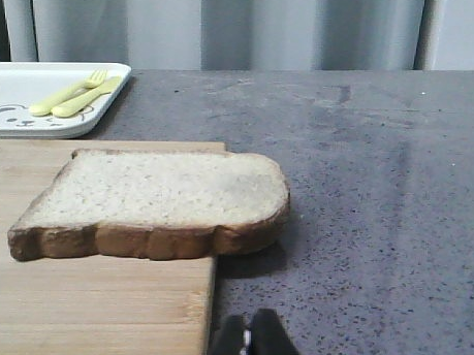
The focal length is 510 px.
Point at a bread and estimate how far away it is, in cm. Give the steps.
Location: (150, 203)
Edges: (29, 205), (288, 205)
Span in the image = 288 − 29 = 259 px
Actual span ≈ 13.8 cm
Distance = focal length × actual span ÷ span in the image = 510 × 13.8 ÷ 259 = 27.2 cm
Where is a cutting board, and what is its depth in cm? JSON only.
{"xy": [43, 307], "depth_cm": 22.4}
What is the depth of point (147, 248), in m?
0.26
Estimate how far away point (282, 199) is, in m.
0.28
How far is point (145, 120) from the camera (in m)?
0.51
